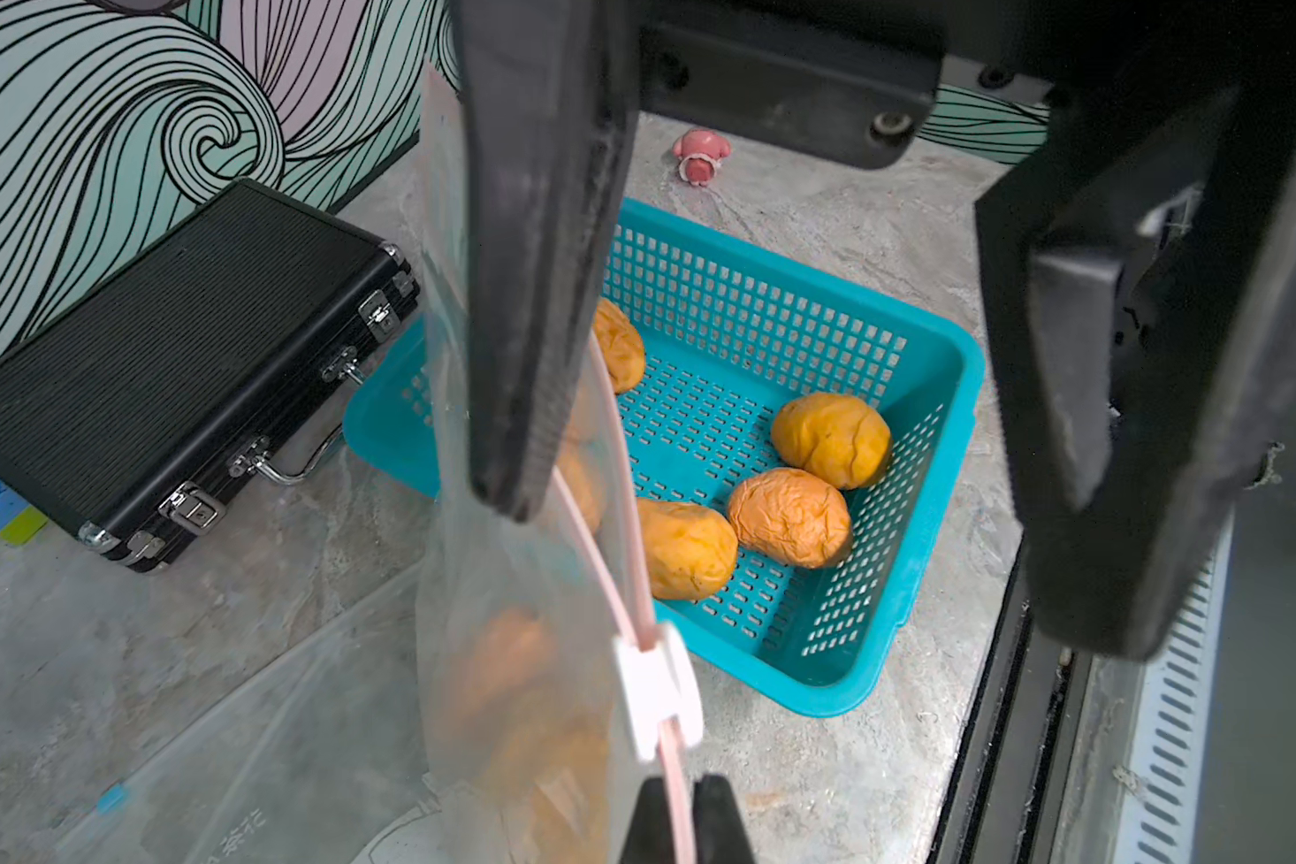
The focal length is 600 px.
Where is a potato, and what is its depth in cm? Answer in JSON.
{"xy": [791, 523], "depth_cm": 38.9}
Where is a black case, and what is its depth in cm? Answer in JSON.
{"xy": [119, 416], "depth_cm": 43.9}
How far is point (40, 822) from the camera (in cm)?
37.5
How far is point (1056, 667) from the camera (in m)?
0.40
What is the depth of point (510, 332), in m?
0.06
